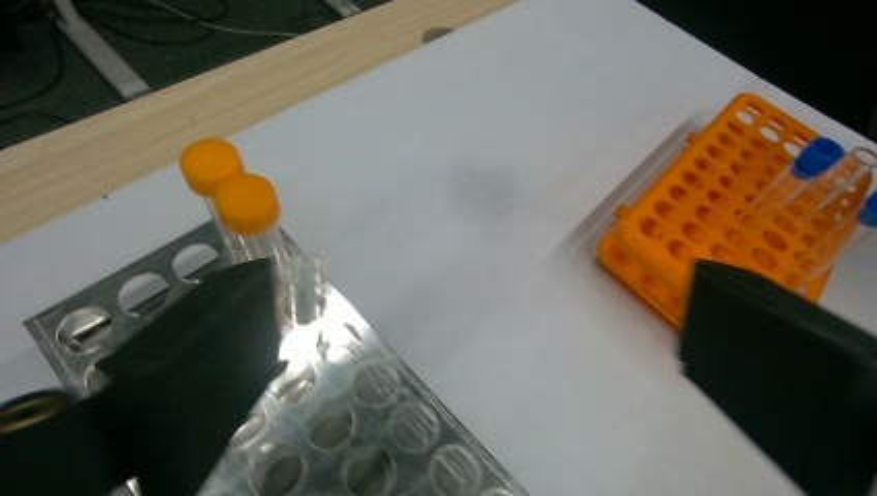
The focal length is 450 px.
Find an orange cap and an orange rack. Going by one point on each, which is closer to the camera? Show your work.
Orange cap: at (212, 162), depth ≈ 16.3 cm
Orange rack: at (675, 230), depth ≈ 29.2 cm
Compare the depths: 16.3 < 29.2
Closer: orange cap
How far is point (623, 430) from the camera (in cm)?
26.7
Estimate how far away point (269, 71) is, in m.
0.408
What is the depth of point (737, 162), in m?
0.345
